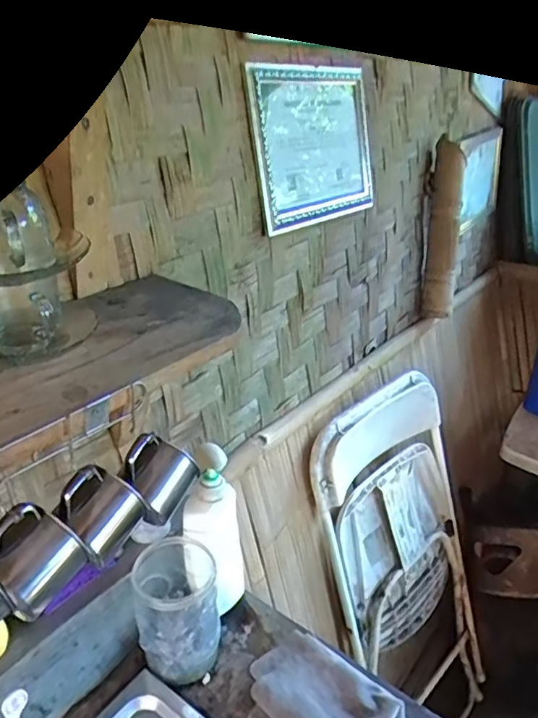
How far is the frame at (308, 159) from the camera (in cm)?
97.1
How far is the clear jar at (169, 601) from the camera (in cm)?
70.6
